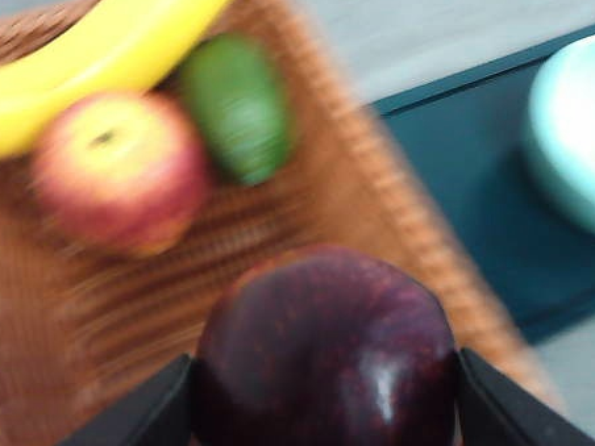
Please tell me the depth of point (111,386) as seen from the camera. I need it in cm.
Its depth is about 28.0 cm.
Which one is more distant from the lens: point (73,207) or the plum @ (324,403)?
Point (73,207) is farther.
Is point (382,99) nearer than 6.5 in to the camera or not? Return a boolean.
false
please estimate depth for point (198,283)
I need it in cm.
It's about 30.2 cm away.
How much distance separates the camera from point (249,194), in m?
Its depth is about 0.325 m.
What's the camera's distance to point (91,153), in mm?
It's about 254 mm away.
